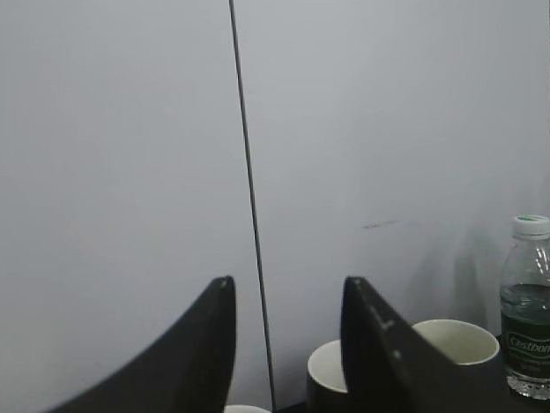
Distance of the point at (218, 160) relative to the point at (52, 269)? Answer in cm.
16.3 centimeters

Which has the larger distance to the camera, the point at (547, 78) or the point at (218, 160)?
the point at (547, 78)

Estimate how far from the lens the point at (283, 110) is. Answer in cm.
41.3 centimeters

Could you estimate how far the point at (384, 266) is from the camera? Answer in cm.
47.6 centimeters

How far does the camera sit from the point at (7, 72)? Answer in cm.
32.8 centimeters

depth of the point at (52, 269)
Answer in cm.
35.7 centimeters

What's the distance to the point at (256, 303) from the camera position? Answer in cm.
42.5 centimeters

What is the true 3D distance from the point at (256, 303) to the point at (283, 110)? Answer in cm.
18.8 centimeters

